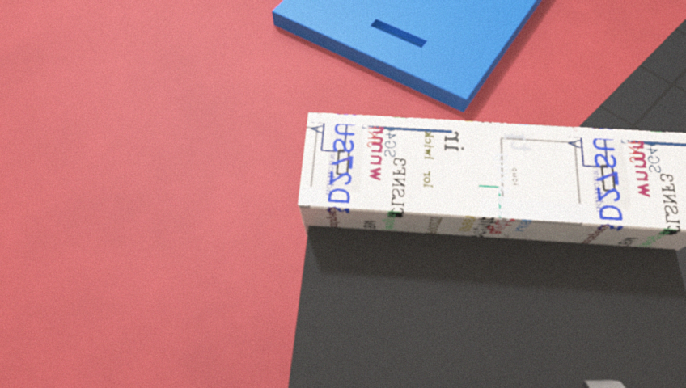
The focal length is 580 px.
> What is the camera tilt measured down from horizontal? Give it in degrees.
58°
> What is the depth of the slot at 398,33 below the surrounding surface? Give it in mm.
5 mm
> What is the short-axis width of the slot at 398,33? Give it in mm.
8 mm
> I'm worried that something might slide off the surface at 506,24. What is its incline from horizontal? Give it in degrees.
0°
